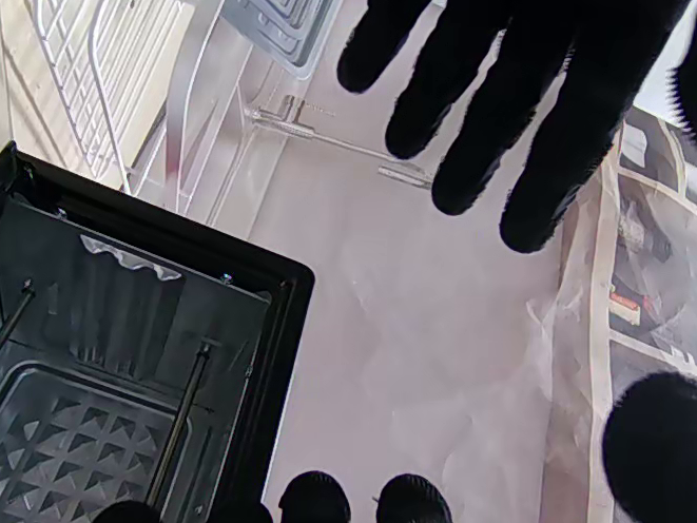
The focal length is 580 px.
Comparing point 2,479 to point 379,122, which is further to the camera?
point 379,122

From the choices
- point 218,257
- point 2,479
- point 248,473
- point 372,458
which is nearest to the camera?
point 248,473

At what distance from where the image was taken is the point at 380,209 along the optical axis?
799 millimetres

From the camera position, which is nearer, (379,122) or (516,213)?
(516,213)

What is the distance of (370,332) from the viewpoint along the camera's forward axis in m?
0.712

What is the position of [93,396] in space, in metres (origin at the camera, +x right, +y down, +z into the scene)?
(-0.181, 0.096, 0.397)

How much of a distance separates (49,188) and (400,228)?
0.553 meters

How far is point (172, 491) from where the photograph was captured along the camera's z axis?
0.364 meters

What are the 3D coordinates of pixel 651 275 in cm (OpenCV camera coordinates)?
(46.3, 2.3, 89.7)

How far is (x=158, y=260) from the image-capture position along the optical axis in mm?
306

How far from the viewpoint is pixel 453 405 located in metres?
0.704

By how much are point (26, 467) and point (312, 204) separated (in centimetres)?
48.8

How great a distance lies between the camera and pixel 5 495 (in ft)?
1.153

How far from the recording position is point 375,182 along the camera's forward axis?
817 millimetres

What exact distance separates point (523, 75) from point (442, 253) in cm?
61.1

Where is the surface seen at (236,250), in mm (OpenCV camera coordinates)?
(-60, -5, 306)

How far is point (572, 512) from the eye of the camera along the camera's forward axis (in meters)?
0.694

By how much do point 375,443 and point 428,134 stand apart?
0.484 meters

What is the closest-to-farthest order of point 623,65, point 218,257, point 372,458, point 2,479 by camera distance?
point 623,65 → point 218,257 → point 2,479 → point 372,458

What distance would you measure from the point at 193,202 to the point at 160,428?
0.375 meters

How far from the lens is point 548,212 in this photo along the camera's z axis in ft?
0.631

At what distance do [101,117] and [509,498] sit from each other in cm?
59.7

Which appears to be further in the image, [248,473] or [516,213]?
[248,473]
